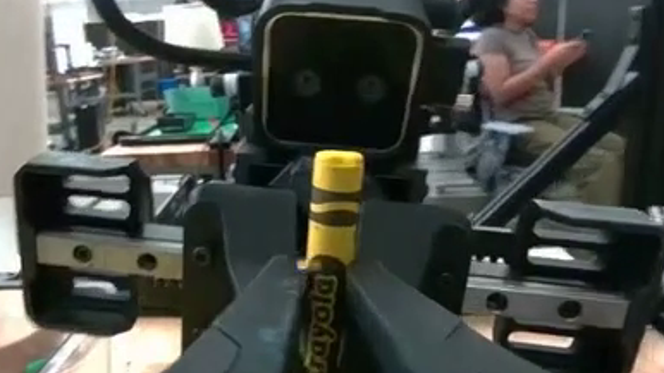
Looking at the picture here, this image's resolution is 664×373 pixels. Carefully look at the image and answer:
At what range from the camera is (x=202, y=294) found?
0.147m

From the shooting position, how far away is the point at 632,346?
165 mm

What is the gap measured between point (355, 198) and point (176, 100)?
7.249 feet

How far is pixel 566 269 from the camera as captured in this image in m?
0.172

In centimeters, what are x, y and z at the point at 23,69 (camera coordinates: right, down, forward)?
(-26.5, -10.1, 45.1)

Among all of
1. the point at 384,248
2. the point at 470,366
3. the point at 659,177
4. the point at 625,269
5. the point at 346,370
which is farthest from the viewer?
the point at 659,177

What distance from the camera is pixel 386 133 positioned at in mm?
174

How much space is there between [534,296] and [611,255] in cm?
2.6

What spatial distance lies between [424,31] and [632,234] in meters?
0.079

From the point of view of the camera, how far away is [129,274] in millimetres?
164

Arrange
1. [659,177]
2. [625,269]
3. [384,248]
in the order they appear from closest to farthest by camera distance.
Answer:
[384,248] → [625,269] → [659,177]

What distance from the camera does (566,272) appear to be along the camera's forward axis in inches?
6.77

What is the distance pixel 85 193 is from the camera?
6.26 inches

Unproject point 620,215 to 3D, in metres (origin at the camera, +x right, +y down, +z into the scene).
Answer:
(0.079, 0.008, 0.163)

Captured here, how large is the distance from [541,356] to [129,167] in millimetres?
138

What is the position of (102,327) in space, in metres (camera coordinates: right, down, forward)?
(-0.075, 0.046, 0.175)

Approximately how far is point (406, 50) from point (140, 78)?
519.0 centimetres

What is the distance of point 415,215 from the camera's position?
0.146 meters

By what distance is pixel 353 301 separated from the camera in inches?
3.68

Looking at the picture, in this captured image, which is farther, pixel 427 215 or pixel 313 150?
pixel 313 150

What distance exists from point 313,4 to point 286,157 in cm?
5.0

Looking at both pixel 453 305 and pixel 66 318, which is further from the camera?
pixel 66 318

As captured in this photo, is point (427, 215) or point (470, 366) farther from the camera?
point (427, 215)
